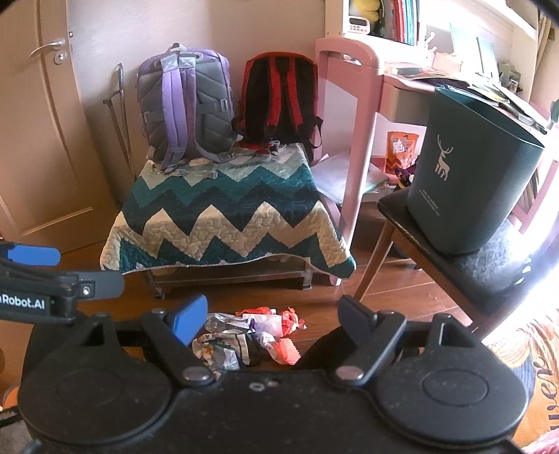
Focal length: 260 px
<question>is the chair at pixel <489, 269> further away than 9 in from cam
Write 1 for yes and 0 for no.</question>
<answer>1</answer>
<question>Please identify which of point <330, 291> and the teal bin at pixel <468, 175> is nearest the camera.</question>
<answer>the teal bin at pixel <468, 175></answer>
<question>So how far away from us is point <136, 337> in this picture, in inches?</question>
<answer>3.1 in</answer>
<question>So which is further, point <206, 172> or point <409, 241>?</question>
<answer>point <206, 172></answer>
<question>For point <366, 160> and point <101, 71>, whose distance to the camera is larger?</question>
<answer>point <101, 71></answer>
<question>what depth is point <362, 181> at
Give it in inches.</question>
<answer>25.4 in</answer>
